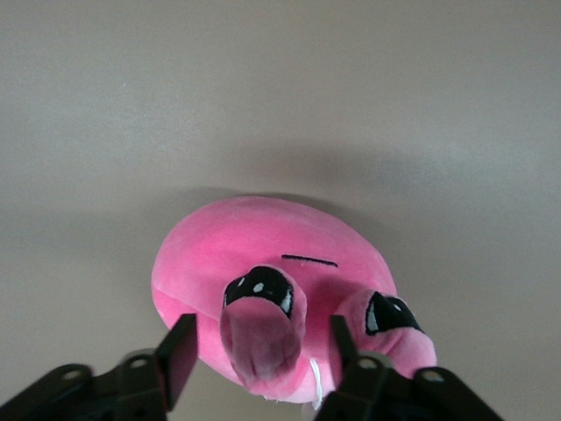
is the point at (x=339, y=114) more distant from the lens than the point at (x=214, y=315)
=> yes
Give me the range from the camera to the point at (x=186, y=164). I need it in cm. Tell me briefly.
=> 30.9 centimetres, roughly.
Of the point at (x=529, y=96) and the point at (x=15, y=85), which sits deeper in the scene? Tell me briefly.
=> Probably the point at (x=529, y=96).
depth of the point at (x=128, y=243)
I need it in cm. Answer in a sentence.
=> The camera is 31.8 centimetres from the point at (x=128, y=243).
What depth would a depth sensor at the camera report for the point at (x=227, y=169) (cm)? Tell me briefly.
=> Roughly 31.4 centimetres.
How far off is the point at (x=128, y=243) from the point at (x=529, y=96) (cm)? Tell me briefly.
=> Just about 41.1 centimetres.
